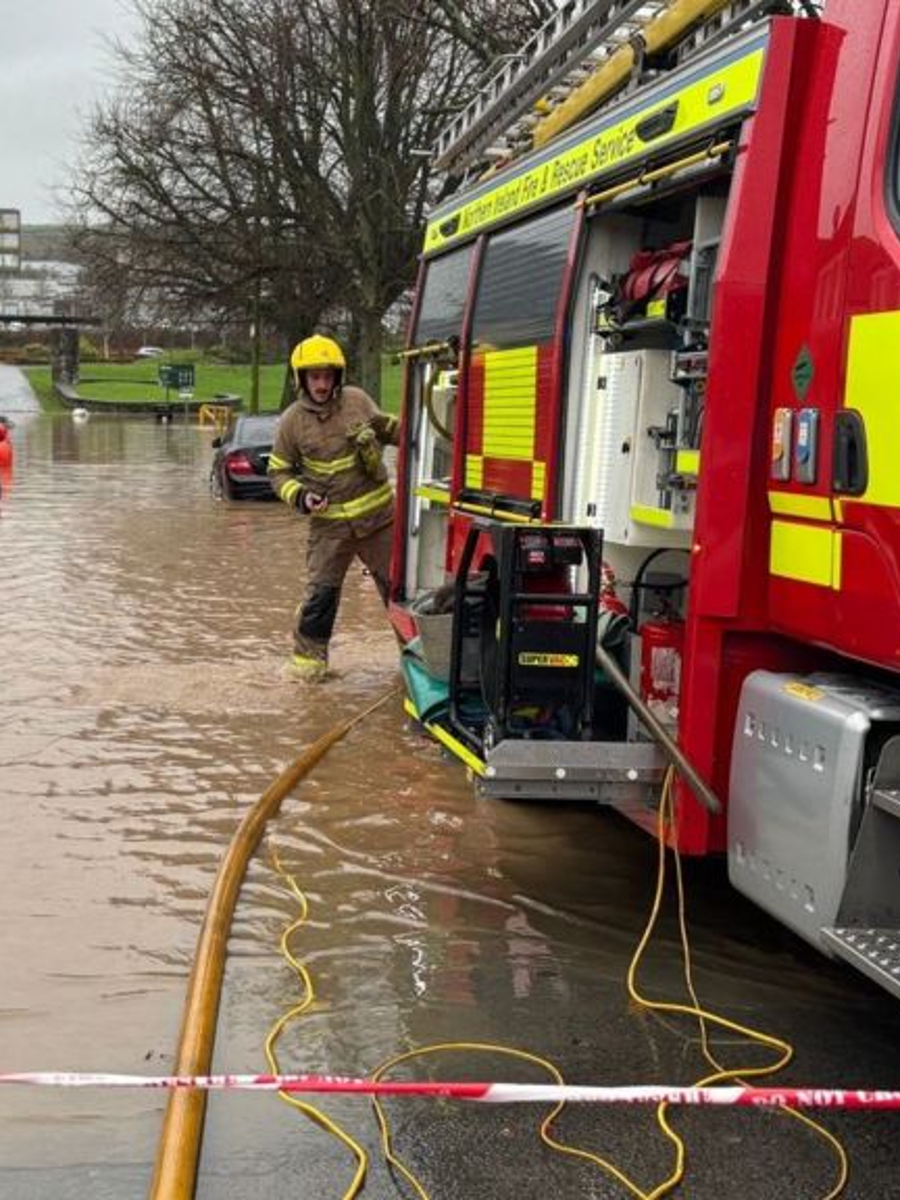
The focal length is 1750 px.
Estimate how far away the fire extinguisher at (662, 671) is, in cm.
521.9
